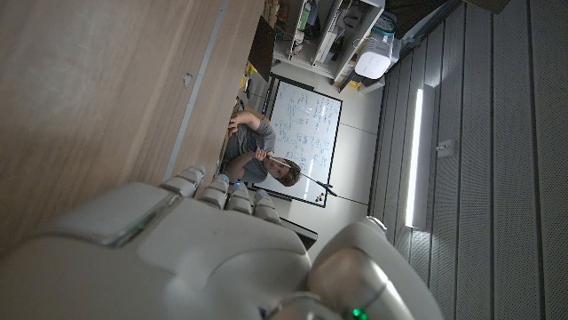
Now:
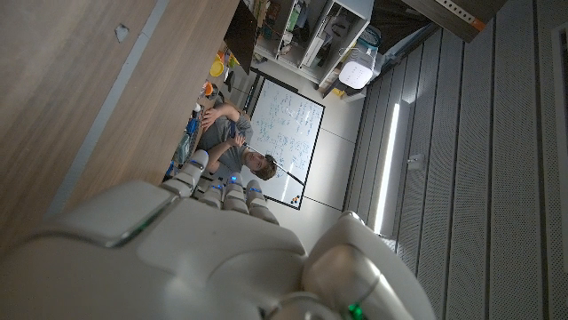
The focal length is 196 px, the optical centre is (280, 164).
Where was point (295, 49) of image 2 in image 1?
[308, 47]
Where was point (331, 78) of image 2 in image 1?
[346, 71]
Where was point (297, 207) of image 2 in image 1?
[322, 205]
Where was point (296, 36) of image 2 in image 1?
[308, 34]
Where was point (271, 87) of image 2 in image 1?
[286, 88]
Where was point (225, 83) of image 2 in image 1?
[245, 91]
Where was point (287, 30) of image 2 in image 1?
[298, 30]
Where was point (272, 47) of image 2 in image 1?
[285, 48]
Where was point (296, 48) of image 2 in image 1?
[308, 46]
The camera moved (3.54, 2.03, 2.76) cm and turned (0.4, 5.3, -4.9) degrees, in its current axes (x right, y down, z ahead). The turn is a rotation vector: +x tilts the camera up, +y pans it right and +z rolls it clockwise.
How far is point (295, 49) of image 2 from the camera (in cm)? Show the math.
Match in image 1: (308, 47)
Lens distortion: small, but non-square pixels can throw off triangulation
Depth by eye ~ 245.2 cm
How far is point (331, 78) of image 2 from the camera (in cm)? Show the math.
Match in image 1: (346, 71)
Lens distortion: small, but non-square pixels can throw off triangulation
Depth by eye ~ 245.5 cm
